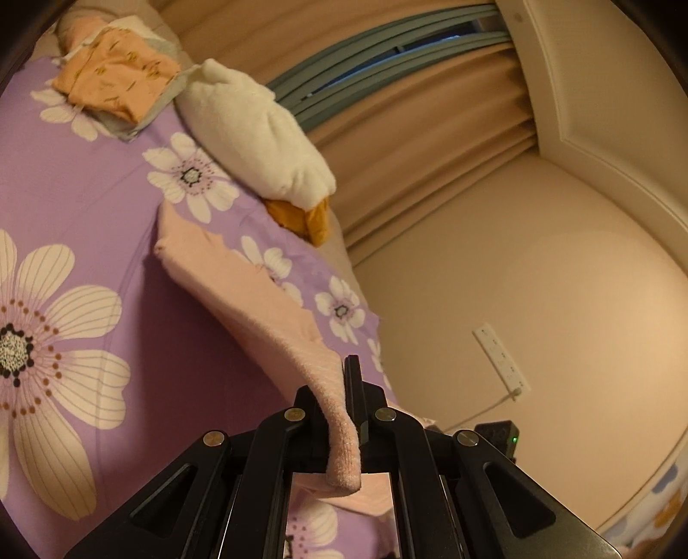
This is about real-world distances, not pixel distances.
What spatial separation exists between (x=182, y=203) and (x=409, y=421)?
1.455 ft

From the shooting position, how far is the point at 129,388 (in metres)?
0.17

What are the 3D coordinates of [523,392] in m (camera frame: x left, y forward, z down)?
(-0.746, 0.845, 0.402)

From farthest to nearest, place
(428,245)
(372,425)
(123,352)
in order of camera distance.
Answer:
(428,245), (123,352), (372,425)

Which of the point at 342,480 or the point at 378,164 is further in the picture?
the point at 378,164

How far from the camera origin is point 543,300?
0.98 metres

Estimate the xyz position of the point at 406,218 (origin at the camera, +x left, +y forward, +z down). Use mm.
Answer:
(-412, 1592, -482)

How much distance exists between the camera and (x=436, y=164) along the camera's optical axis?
1.39 metres

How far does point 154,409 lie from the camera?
18.1 centimetres

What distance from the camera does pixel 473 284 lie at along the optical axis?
122.9cm

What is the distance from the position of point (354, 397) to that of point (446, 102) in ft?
5.32

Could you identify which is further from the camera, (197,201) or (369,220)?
(369,220)

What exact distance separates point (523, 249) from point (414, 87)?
3.426ft

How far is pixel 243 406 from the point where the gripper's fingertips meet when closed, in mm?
222

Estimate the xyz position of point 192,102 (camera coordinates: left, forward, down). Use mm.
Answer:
(300, 364, -387)

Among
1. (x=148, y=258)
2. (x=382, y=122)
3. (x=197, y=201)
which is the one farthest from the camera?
(x=382, y=122)

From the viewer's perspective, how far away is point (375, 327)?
95.9 centimetres

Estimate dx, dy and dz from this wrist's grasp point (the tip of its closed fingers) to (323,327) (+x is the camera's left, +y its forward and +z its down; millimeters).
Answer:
(45, 522, 45)

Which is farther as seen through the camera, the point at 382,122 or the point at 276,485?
the point at 382,122

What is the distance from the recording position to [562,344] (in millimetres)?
834

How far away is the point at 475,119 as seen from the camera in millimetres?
1207

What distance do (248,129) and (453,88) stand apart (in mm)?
1321

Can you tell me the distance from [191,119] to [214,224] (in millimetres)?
248

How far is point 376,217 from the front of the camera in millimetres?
1560

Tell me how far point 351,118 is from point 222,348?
1216 millimetres

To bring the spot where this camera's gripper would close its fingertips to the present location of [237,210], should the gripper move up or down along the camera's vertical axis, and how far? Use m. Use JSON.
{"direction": "up", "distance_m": 0.211}

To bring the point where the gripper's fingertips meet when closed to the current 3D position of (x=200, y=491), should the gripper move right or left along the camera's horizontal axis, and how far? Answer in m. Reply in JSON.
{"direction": "left", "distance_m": 0.035}
